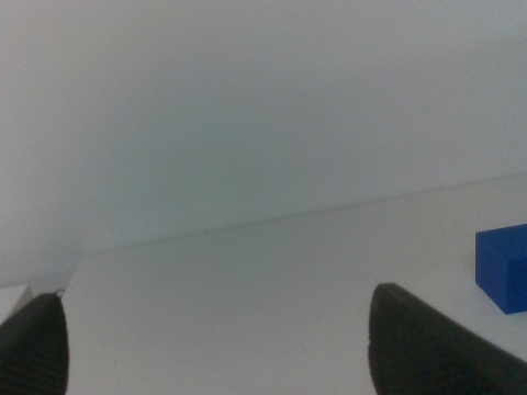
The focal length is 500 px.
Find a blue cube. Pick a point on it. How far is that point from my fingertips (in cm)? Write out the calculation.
Where the fingertips would meet: pixel (223, 319), depth ≈ 11.9 cm
Blue cube: pixel (515, 267), depth ≈ 38.0 cm
Ahead = object depth − fingertip depth = 38.0 − 11.9 = 26.1 cm
Right of the fingertips ≈ 23.1 cm
Down from the fingertips ≈ 2.3 cm
Straight-line distance = √(ahead² + right² + down²) = √(26.1² + 23.1² + 2.3²) = 34.9 cm
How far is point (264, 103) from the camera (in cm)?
59.3
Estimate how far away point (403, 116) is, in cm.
60.1
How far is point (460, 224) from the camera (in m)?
0.533
